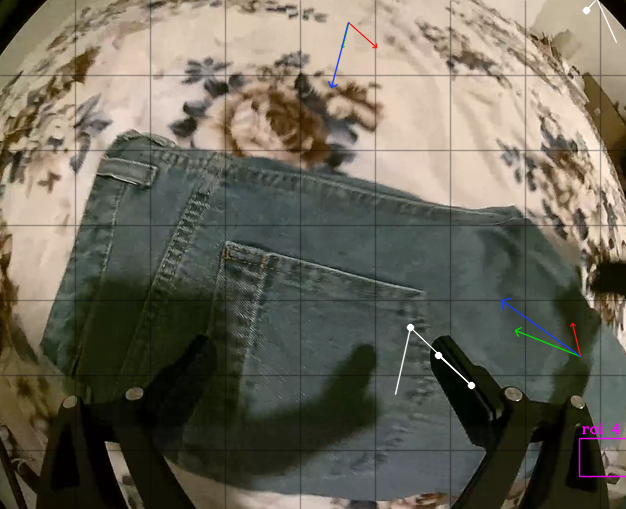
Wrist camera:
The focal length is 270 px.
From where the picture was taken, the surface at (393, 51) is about 7.5 in away.
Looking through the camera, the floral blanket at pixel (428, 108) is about 6.8 in away.
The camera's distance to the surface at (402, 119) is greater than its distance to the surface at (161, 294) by 2.5 in.
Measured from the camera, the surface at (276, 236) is 4.7 in away.
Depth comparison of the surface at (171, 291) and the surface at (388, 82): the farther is the surface at (388, 82).
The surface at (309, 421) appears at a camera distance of 3.9 in.
